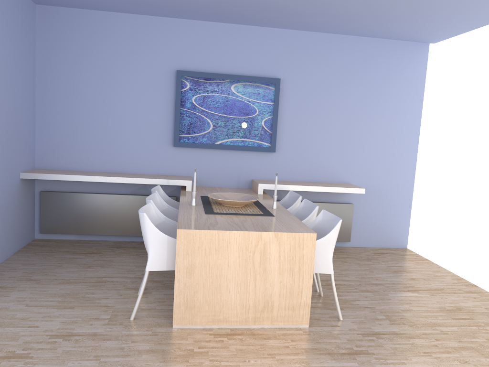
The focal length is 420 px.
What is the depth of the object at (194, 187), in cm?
388.7
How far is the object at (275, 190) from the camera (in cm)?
399.3
